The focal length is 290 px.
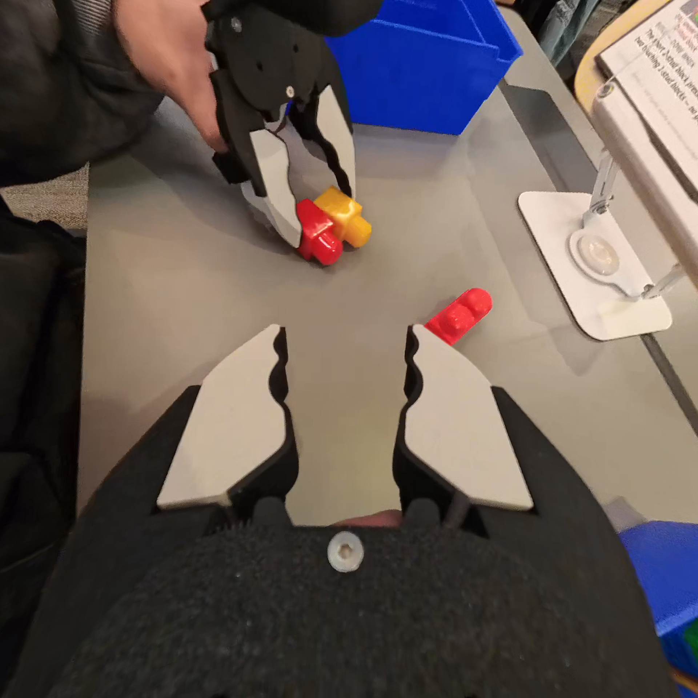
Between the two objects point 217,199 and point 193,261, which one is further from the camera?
point 217,199

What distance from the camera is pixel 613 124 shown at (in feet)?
0.873

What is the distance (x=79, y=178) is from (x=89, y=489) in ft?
4.381

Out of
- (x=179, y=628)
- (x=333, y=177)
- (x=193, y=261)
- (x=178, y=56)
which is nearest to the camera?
(x=179, y=628)

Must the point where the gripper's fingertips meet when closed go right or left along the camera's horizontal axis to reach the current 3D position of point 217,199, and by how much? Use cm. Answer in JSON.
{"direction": "left", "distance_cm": 13.0}

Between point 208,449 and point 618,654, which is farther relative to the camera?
point 208,449

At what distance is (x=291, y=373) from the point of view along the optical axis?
0.247 m

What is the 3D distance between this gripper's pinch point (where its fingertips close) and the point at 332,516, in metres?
0.152

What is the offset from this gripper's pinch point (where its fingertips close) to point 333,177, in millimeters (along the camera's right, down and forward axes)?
(-17, -188, 194)

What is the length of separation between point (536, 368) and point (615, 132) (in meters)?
0.228

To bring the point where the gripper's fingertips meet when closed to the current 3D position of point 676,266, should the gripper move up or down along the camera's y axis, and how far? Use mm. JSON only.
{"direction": "up", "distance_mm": 67}

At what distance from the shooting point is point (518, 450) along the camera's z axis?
7.1 cm

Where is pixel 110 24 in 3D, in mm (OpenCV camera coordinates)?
(-160, -218, 197)

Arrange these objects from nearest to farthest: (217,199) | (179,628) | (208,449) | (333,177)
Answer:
(179,628) < (208,449) < (217,199) < (333,177)

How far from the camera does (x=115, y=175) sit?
0.271 metres

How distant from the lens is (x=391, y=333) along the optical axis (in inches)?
11.19

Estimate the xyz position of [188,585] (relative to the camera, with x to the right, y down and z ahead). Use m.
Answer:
(-0.025, 0.037, 0.045)

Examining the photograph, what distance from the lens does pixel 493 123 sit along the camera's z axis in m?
0.459

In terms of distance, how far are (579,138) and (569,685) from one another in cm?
72.4

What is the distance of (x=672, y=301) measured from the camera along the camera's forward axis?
0.408 meters

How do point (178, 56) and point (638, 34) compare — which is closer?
point (178, 56)

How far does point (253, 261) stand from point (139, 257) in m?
0.093

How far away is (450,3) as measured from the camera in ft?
1.366

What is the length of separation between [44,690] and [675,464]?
476 mm

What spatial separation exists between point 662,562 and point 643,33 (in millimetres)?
441

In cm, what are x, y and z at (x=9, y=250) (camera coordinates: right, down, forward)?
(-27.0, -7.8, 23.3)

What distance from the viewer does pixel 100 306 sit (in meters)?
0.229
